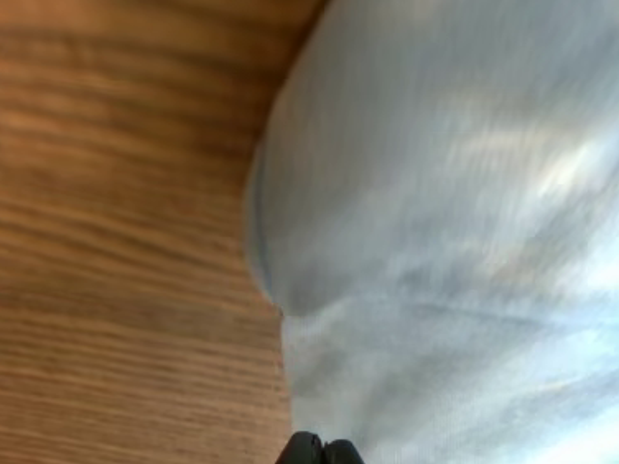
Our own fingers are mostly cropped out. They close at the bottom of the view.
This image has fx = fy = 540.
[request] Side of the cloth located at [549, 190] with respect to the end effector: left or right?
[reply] Right
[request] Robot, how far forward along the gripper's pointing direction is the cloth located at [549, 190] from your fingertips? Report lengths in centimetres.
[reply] ~4 cm
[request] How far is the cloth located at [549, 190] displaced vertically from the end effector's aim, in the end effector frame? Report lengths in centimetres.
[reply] 4 cm up
